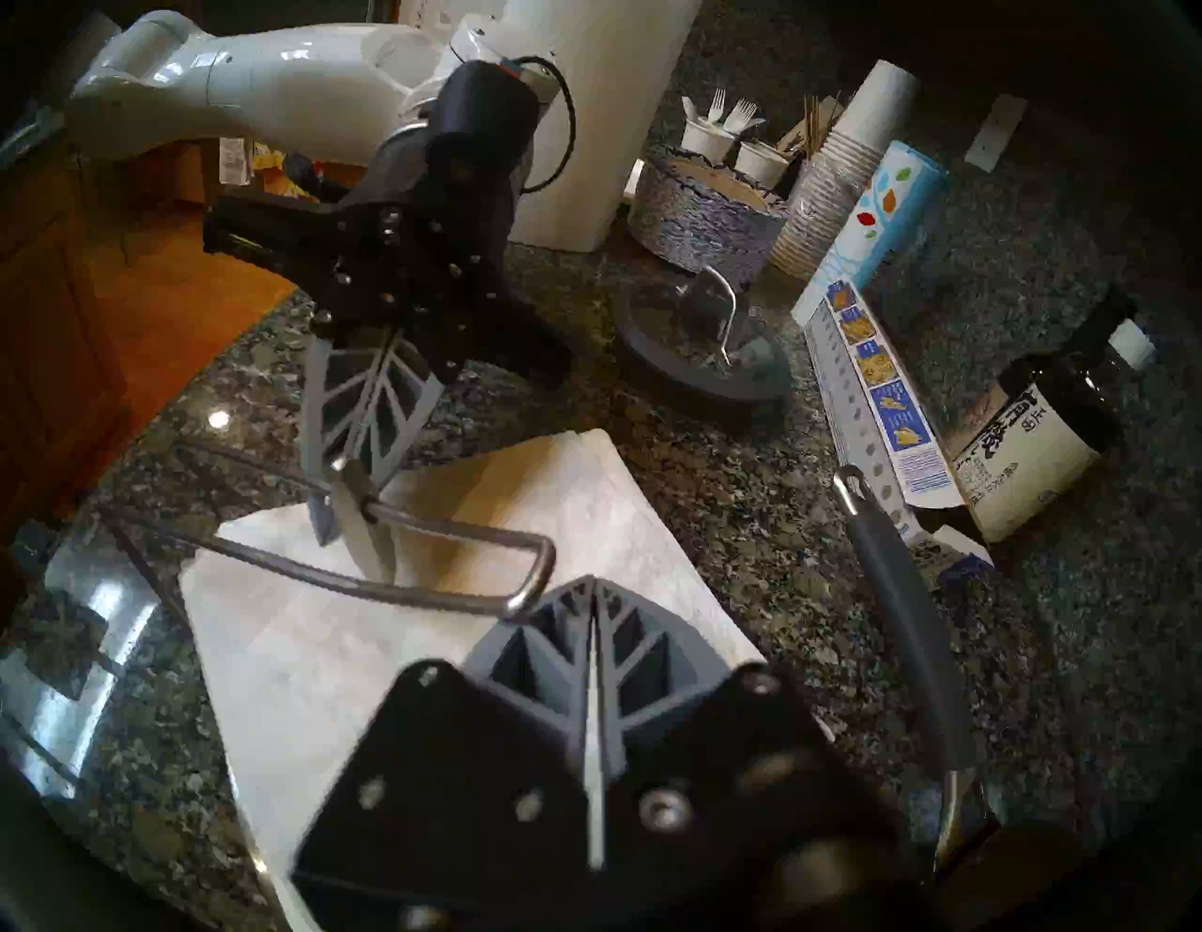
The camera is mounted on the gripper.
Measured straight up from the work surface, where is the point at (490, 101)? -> 168 mm
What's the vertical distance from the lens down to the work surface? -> 197 mm
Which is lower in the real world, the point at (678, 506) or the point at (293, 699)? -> the point at (678, 506)
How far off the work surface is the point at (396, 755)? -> 122 mm
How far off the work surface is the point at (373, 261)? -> 113 mm
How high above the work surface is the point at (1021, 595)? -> 0 mm
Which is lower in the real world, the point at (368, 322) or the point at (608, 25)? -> the point at (368, 322)
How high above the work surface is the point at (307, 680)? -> 30 mm
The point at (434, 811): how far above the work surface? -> 129 mm
